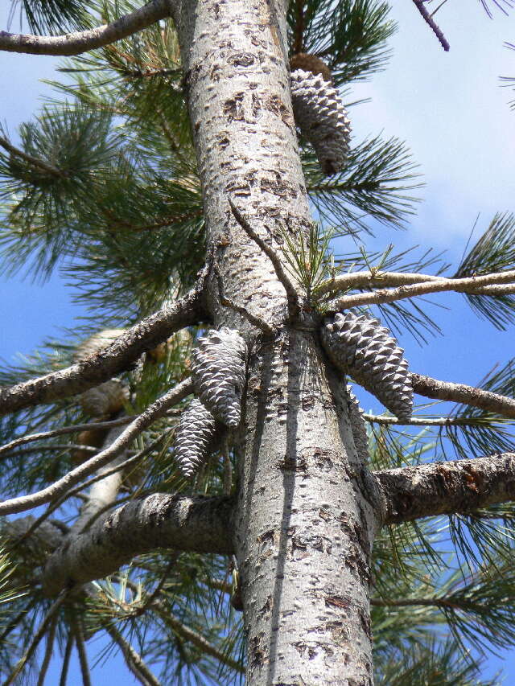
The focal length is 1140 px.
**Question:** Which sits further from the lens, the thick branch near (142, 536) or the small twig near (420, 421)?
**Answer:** The small twig

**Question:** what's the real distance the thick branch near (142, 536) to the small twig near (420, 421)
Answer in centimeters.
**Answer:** 36.1 cm

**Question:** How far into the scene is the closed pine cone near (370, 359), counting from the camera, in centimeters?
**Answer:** 98.2 cm

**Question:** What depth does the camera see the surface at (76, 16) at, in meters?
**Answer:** 1.792 m

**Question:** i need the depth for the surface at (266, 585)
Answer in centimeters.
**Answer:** 87.9 cm

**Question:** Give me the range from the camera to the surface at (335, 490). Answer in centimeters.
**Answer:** 91.7 cm

